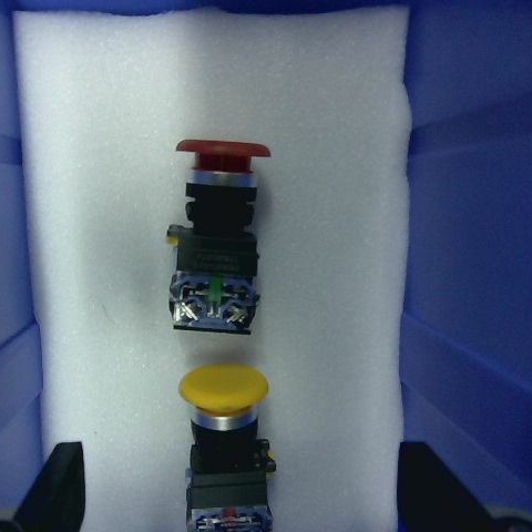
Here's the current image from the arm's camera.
The yellow button at <221, 388> — how long is it?
roughly 3.7 centimetres
